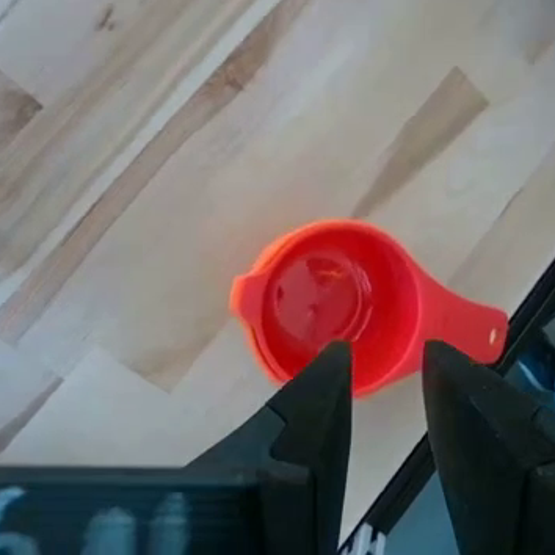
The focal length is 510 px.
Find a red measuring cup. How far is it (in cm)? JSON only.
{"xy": [334, 286], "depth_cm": 27.4}
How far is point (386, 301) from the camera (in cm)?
26.4
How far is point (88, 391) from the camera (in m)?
0.252
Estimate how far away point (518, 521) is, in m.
0.062
